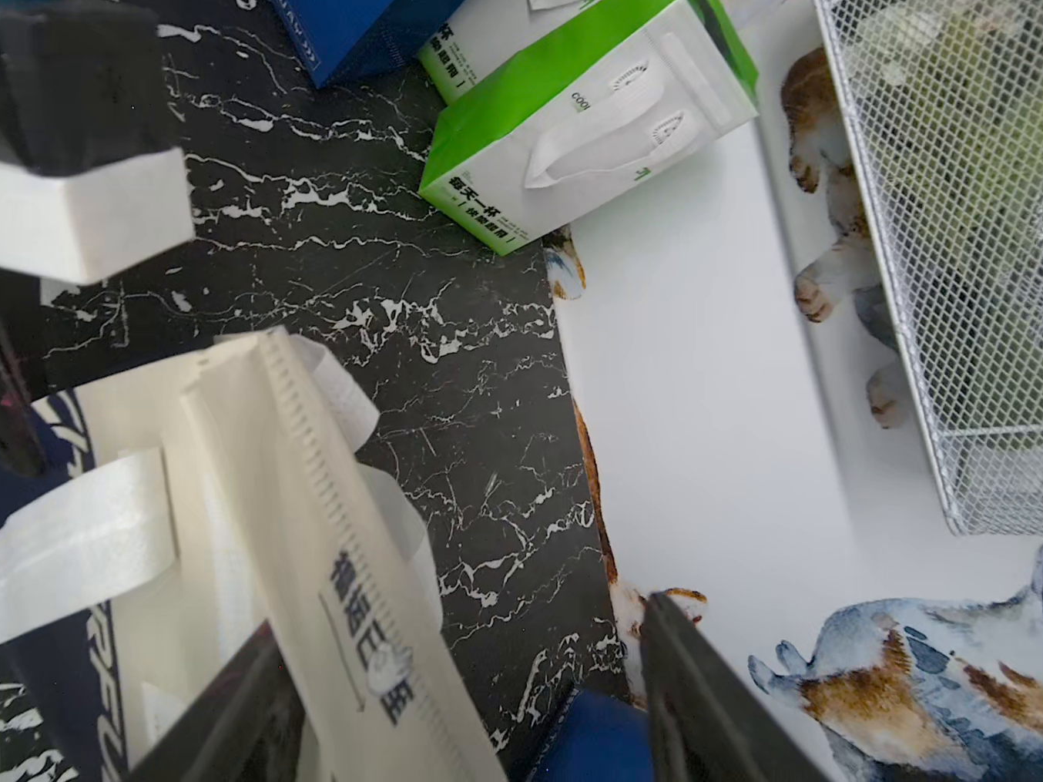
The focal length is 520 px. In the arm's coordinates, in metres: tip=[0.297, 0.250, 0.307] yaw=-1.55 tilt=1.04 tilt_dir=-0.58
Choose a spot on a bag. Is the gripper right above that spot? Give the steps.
Bag: at (631, 86)
Spot straight below the gripper: (447, 614)
Offset right in the picture ≈ 0.195 m
Offset up in the picture ≈ 0.277 m
Picture right, in the arm's axes = (cos(yaw), sin(yaw)) = (cos(-1.55), sin(-1.55)) = (0.021, -1.000)
Picture up, in the arm's axes = (-sin(yaw), cos(yaw)) = (1.000, 0.021)
Move = offset right · picture right + offset up · picture up = 0.195 · (0.021, -1.000) + 0.277 · (1.000, 0.021) = (0.281, -0.189) m
Goal = tip + move = (0.297, 0.250) + (0.281, -0.189) = (0.578, 0.061) m
Distance to move = √(0.281² + (-0.189)²) = 0.339 m
Lined up (within 0.02 m)? 0.339 ≥ 0.02, so no
